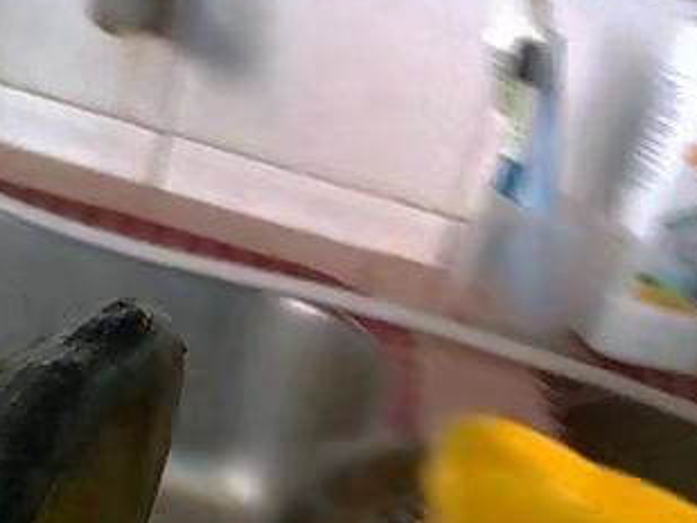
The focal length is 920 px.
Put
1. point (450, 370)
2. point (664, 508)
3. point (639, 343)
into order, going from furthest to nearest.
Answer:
1. point (639, 343)
2. point (450, 370)
3. point (664, 508)

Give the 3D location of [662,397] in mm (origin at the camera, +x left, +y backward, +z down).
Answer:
(-162, -463, 70)

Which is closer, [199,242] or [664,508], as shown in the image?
[664,508]

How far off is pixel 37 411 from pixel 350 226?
50.3cm

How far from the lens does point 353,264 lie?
1.767 ft

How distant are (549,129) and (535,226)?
49 mm

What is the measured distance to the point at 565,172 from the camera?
0.530 m

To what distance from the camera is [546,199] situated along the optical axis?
1.489 ft

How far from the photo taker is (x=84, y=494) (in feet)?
0.239

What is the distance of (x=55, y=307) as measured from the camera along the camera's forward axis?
510mm

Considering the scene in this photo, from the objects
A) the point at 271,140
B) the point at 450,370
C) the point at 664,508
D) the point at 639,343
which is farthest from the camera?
the point at 271,140

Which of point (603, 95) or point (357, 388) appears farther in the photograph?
point (603, 95)

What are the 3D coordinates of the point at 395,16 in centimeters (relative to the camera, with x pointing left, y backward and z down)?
(-2.8, -53.3, -14.2)

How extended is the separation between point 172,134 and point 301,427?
0.656ft

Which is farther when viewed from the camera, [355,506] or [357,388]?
[357,388]

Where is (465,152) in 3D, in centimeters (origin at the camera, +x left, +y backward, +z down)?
(-7.1, -55.3, -6.6)

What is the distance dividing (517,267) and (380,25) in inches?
6.78

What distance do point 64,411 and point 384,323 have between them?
404 mm

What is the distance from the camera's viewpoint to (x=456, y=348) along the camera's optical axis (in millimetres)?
463

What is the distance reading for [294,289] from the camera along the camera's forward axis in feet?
1.596

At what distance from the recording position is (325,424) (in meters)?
0.471

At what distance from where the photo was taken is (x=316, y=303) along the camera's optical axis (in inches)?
19.01

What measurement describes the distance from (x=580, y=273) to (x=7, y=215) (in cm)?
30.5
